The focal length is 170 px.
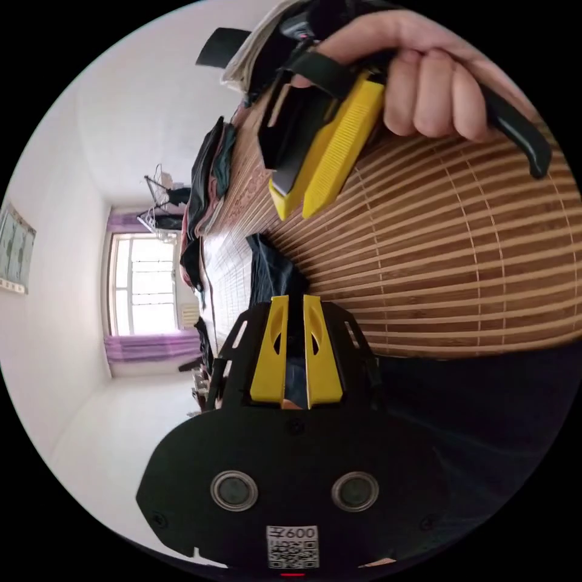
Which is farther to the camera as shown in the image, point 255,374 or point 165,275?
point 165,275

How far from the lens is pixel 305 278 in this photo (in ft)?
0.778

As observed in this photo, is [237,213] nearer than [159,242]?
Yes

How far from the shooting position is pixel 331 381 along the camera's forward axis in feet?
0.226

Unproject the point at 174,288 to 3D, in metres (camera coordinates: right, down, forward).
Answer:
(-3.115, -0.221, 3.775)

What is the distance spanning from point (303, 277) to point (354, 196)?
4.84 inches

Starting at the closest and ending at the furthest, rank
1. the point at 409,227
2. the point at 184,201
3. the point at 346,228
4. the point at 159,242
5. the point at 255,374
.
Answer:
the point at 255,374, the point at 409,227, the point at 346,228, the point at 184,201, the point at 159,242

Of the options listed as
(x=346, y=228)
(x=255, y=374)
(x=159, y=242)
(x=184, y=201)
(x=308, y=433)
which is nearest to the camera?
(x=308, y=433)

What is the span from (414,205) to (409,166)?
1.46 inches

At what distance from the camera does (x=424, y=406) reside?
109 millimetres

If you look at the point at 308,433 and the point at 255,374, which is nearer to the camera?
the point at 308,433

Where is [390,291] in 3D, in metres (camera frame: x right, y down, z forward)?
(0.089, -0.005, 0.147)

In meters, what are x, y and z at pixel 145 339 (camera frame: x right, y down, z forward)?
(-3.611, 1.015, 3.079)

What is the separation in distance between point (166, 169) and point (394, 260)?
153.95 inches

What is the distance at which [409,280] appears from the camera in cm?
13.0

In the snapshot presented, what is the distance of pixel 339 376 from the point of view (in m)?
0.071

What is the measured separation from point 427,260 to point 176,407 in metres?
3.742

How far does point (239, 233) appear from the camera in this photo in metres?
0.419

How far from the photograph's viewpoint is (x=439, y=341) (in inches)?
4.34

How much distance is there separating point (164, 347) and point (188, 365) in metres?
0.772

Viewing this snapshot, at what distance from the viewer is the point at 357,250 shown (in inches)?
6.76

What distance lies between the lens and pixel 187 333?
3.783 m

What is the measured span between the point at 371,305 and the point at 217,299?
0.735 m
